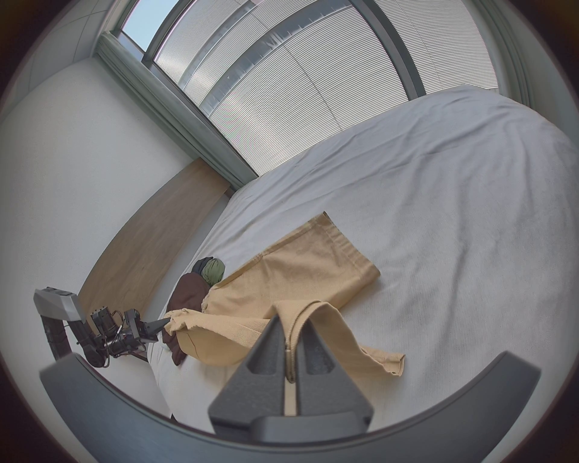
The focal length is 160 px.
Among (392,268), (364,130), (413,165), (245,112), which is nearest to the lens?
(392,268)

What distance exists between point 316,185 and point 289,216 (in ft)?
0.503

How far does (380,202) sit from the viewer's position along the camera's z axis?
12.15 inches

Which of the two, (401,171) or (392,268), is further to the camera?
(401,171)

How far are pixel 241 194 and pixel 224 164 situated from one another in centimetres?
31.4

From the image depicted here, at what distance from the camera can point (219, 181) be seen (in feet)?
4.237

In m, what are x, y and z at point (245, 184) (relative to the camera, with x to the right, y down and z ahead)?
(-0.389, -0.422, 1.331)

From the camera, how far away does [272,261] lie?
0.387 meters

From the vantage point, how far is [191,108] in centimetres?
92.6

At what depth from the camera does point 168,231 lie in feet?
2.896

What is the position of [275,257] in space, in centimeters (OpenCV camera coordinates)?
(-3.3, 6.5, 38.7)

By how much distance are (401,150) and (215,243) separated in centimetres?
89.9

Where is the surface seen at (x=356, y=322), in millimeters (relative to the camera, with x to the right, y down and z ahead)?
(98, 132, 197)

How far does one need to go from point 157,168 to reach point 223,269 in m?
1.056

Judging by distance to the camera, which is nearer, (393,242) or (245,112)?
(393,242)

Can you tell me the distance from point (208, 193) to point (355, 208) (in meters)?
1.197

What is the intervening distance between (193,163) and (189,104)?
0.509 meters

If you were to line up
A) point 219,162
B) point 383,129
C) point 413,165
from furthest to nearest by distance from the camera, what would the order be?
1. point 219,162
2. point 383,129
3. point 413,165

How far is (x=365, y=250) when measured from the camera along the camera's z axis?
0.264 meters

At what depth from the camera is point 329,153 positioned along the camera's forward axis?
2.213 feet

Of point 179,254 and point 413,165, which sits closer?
point 413,165

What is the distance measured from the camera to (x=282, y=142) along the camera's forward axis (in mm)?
1114

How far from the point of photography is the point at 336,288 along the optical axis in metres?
0.235
